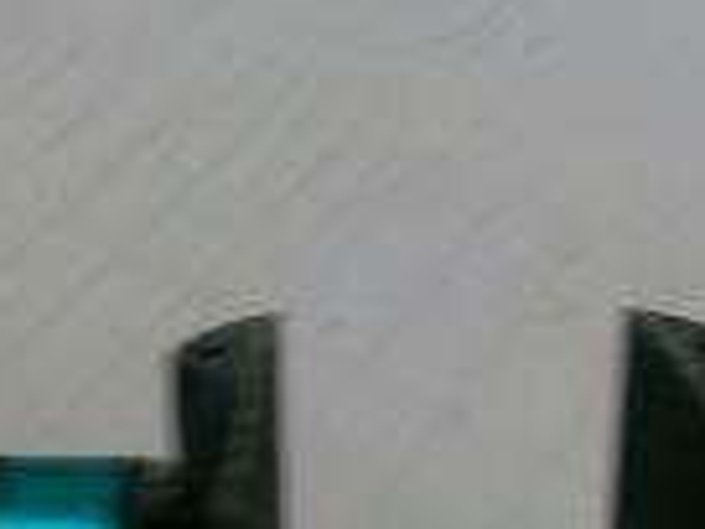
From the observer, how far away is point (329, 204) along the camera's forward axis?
0.23 meters

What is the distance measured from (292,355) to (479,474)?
0.04 meters

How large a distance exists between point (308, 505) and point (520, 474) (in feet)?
0.12

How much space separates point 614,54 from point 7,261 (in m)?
0.14

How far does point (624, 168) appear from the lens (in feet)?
0.77

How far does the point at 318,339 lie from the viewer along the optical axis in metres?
0.21

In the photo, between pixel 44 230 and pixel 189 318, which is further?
pixel 44 230

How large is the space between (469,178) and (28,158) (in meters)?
0.10

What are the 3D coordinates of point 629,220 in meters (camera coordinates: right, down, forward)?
(0.055, -0.008, 0.224)

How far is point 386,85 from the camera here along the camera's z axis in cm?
26.1

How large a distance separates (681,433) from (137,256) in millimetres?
156

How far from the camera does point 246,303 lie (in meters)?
0.21

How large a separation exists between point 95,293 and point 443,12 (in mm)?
114

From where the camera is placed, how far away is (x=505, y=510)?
7.06 inches

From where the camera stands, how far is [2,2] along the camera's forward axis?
0.30m

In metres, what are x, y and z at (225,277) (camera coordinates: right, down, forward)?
(-0.025, 0.003, 0.221)

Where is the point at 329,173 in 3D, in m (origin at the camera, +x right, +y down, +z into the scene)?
(-0.005, -0.019, 0.240)

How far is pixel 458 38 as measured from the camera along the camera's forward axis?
0.892 ft

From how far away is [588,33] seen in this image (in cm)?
26.9
